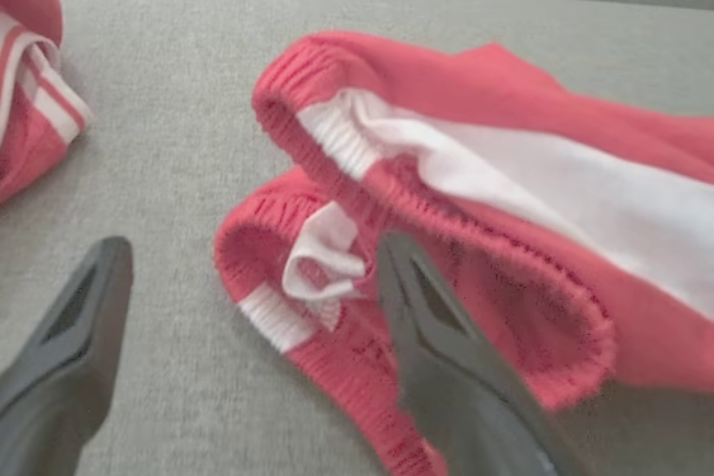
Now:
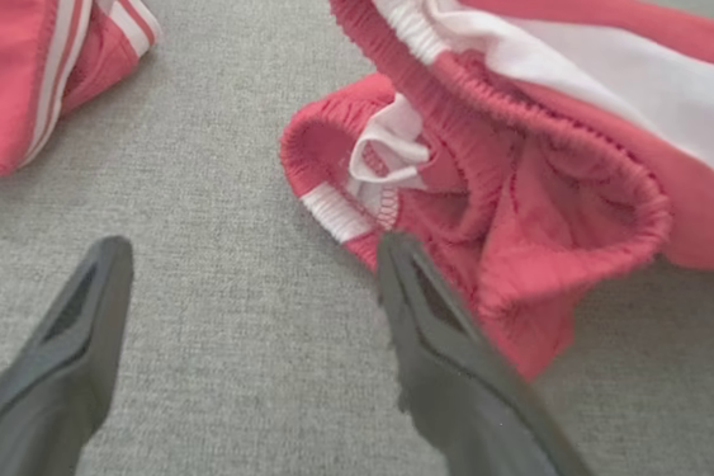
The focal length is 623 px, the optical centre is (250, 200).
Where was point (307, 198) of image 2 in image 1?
[244, 304]
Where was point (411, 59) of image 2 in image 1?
[340, 173]
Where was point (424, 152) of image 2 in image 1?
[359, 266]
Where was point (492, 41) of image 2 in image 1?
[423, 152]
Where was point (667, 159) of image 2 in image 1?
[609, 279]
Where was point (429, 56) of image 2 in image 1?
[358, 171]
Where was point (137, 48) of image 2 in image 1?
[65, 136]
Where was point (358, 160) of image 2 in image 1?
[292, 273]
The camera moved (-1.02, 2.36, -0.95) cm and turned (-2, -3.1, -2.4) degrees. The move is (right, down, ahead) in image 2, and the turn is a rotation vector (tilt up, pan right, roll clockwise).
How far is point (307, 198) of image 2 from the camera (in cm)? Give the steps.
In image 1: (244, 304)
Lens distortion: small
With the camera's turn undone = (244, 304) rotated by (2, 3.1, 2.4) degrees = (274, 282)
Shift in y = 282 - 198 = 84 px
Pixels from centre = 282 - 200 = 82 px
Depth = (focal length × move down - pixels from centre × move ahead) / shift = (623 × 2.36 - 82 × (-0.95)) / 84 = (1470.28 - (-77.9)) / 84 = 1548.18 / 84 = 18.4 cm
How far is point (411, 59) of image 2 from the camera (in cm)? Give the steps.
In image 1: (340, 173)
Lens distortion: small
With the camera's turn undone = (340, 173) rotated by (2, 3.1, 2.4) degrees = (376, 155)
Shift in y = 155 - 59 = 96 px
Pixels from centre = 155 - 200 = -45 px
Depth = (focal length × move down - pixels from centre × move ahead) / shift = (623 × 2.36 - (-45) × (-0.95)) / 96 = (1470.28 - 42.75) / 96 = 1427.53 / 96 = 14.9 cm
